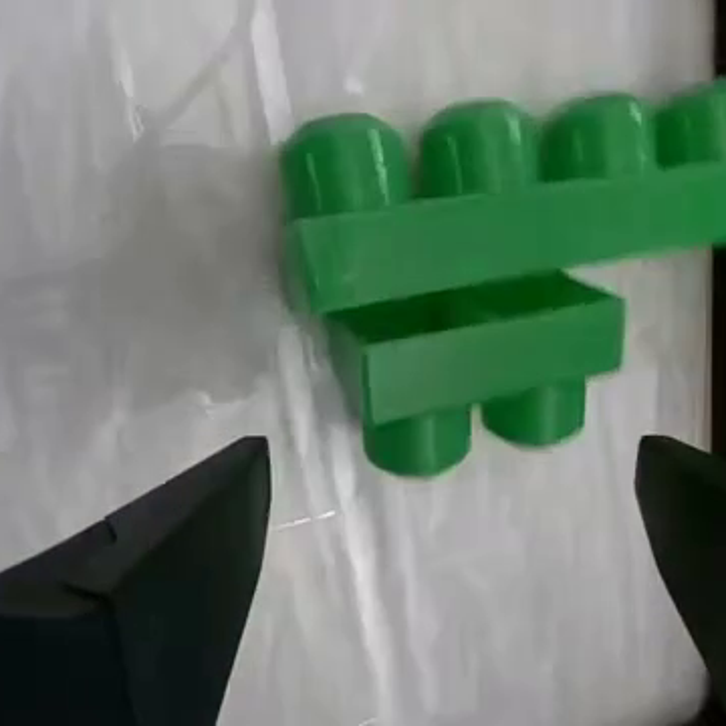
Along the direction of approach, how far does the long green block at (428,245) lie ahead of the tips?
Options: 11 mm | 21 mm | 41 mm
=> 41 mm
